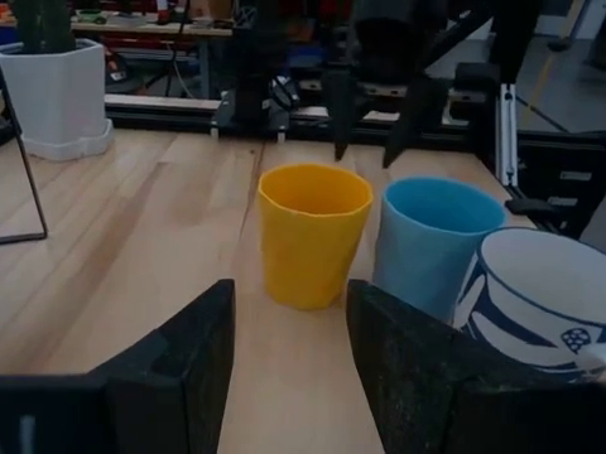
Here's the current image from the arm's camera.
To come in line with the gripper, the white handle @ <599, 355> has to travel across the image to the left.
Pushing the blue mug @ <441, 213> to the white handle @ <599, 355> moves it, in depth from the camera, closer
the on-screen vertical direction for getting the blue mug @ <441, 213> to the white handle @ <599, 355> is down
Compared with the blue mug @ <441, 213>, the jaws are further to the left in the image.
